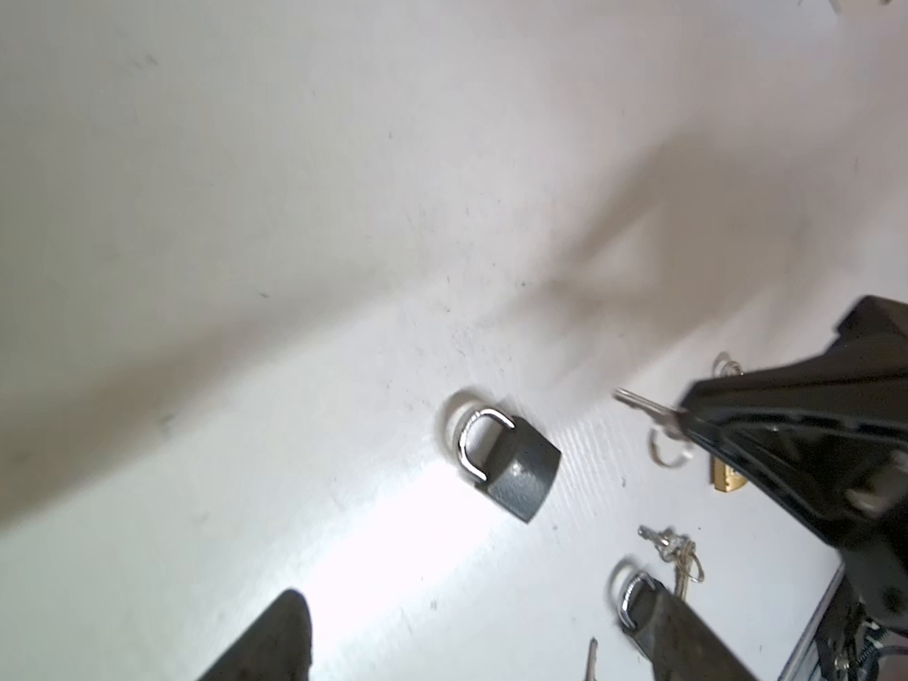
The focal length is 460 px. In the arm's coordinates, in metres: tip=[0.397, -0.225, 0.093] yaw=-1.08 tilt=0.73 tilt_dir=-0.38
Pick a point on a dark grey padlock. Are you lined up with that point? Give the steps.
Dark grey padlock: at (510, 468)
Going straight down, the gripper lands at: (355, 518)
Error right in the image: about 0.057 m
Error up in the image: about 0.011 m
Image right, in the arm's axes = (cos(yaw), sin(yaw)) = (cos(-1.08), sin(-1.08)) = (0.471, -0.882)
Image up, in the arm's axes = (-sin(yaw), cos(yaw)) = (0.882, 0.471)
Move = error right * image right + error up * image up = 0.057 * (0.471, -0.882) + 0.011 * (0.882, 0.471) = (0.037, -0.045) m
Target = tip + move = (0.397, -0.225) + (0.037, -0.045) = (0.434, -0.270) m
Length of the move = sqrt(0.037^2 + (-0.045)^2) = 0.058 m
Lined up (within 0.02 m)? 0.058 >= 0.02, so no
